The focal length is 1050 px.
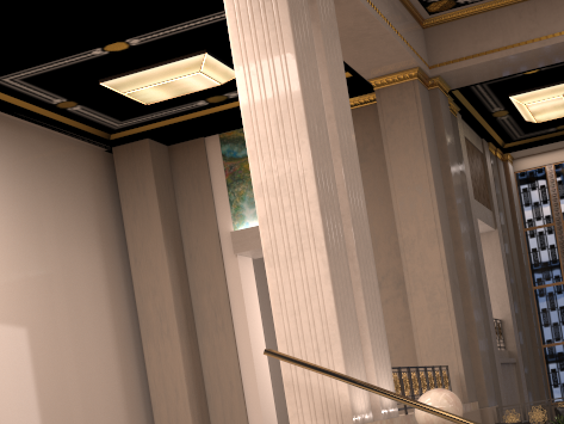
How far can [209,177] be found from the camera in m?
18.7

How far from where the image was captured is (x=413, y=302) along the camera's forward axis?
53.7 ft

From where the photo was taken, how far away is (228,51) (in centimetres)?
1555

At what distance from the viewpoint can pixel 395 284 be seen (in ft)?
56.6

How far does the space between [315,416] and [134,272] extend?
26.7 ft

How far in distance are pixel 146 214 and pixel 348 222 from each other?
7.05 m

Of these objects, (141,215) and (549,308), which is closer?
(141,215)

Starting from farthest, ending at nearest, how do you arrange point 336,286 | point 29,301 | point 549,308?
point 549,308, point 29,301, point 336,286

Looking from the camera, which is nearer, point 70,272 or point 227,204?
point 70,272

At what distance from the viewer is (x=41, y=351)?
15.7 m

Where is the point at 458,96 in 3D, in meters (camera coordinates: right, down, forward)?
(3.14, -2.03, 19.11)

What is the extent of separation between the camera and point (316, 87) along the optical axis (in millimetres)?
11772

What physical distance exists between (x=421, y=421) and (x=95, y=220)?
8.99 metres

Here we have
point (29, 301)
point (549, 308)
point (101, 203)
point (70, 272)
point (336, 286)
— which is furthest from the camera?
point (549, 308)

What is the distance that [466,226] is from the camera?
17529 mm

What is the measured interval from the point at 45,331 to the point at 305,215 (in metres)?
6.39

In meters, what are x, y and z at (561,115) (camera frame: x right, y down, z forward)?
(5.44, -1.87, 20.78)

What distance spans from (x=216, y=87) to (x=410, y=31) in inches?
122

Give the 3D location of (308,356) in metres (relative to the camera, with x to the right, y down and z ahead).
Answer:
(0.27, 1.48, 10.84)

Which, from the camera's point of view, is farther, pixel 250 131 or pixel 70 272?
pixel 70 272

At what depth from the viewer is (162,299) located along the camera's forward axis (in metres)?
18.0

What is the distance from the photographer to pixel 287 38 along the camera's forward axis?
11.4 metres

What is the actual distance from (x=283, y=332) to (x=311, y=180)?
5.22ft
